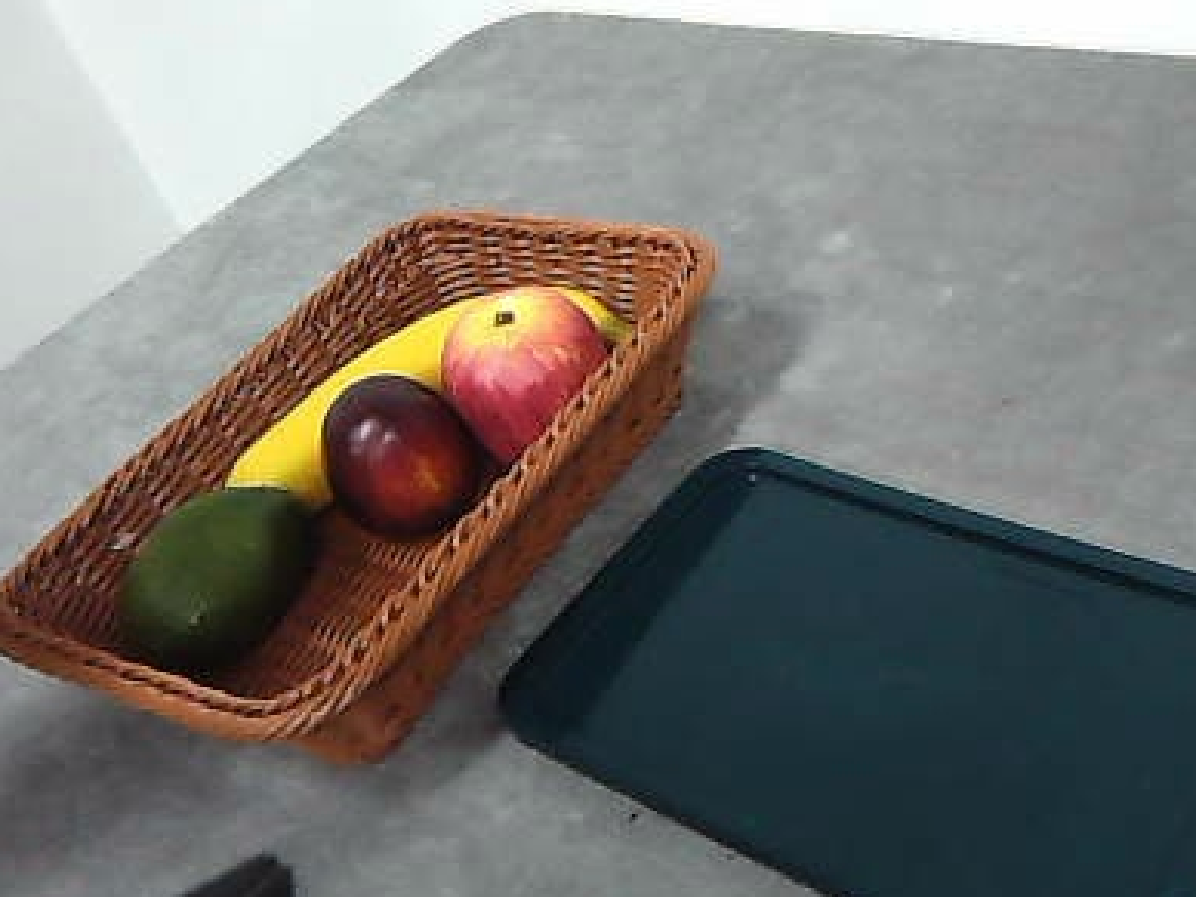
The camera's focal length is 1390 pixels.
viewer distance to the red-orange apple (centimetres):
57.8
the brown wicker basket overall length (centimetres):
30.0
farther from viewpoint the dark flat tray vs the brown wicker basket:
brown wicker basket
distance from camera to the dark maroon fruit (centimetres):
56.9
